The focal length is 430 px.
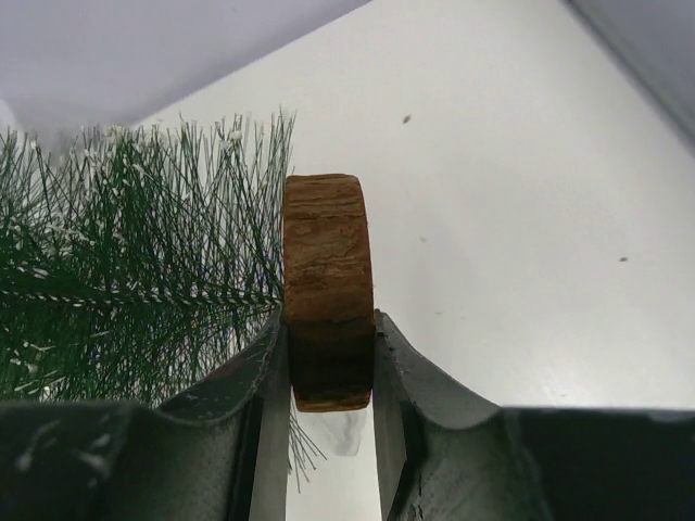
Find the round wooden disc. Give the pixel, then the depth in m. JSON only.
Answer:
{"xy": [329, 256], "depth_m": 0.127}

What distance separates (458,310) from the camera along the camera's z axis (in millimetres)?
368

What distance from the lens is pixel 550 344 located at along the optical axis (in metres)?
0.343

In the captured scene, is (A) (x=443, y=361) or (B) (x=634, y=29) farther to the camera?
(B) (x=634, y=29)

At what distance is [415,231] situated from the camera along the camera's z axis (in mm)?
400

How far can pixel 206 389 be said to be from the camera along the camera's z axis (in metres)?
0.082

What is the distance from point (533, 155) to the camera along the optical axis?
39.6 cm

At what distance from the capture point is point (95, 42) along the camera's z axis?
431 millimetres

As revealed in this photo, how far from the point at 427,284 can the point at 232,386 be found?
313mm

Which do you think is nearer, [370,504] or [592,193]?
[370,504]

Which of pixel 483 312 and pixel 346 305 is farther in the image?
pixel 483 312

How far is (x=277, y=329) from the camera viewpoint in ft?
0.402

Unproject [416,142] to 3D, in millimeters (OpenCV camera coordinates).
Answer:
(70, -122, 429)

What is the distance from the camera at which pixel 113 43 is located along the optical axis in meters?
0.438

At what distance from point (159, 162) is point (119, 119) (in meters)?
0.439

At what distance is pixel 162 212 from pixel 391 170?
0.299 m

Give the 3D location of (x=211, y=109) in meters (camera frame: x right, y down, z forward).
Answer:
(-0.163, -0.186, 0.508)

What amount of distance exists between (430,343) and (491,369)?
0.174ft
